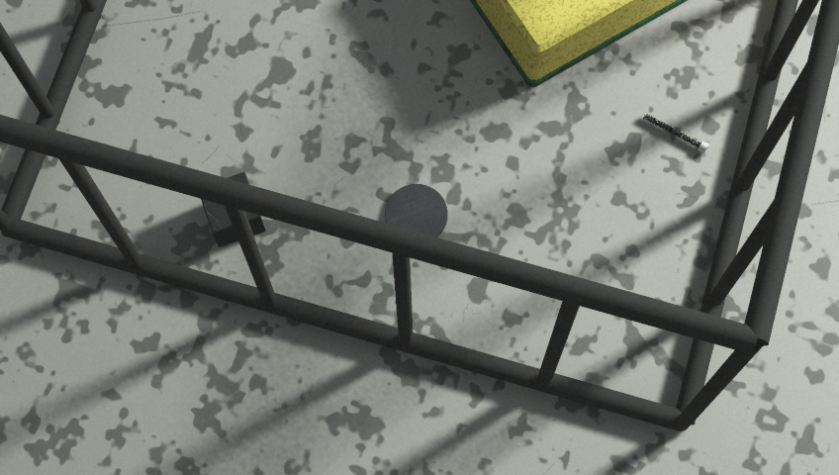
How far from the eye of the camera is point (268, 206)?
0.439m

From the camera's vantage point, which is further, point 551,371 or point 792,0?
point 792,0

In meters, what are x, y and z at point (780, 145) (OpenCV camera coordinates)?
(0.139, -0.035, 0.586)

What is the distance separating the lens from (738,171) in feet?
1.885

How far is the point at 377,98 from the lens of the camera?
59.3 centimetres

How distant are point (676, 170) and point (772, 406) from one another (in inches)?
3.80

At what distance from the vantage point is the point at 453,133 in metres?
0.588

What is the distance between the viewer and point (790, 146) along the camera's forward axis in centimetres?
44.5

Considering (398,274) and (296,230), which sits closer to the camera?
(398,274)

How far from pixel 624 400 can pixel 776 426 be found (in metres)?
0.057

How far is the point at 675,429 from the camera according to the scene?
0.548 metres

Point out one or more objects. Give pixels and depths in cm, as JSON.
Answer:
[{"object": "coin", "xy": [418, 210], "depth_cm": 57.7}]

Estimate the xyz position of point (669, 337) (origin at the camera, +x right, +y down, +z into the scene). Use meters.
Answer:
(0.093, 0.037, 0.564)

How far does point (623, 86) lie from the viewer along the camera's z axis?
0.594 meters

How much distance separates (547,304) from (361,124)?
0.101 metres

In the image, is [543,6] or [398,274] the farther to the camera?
[543,6]

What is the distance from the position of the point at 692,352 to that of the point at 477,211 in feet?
0.316

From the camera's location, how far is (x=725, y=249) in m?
0.564
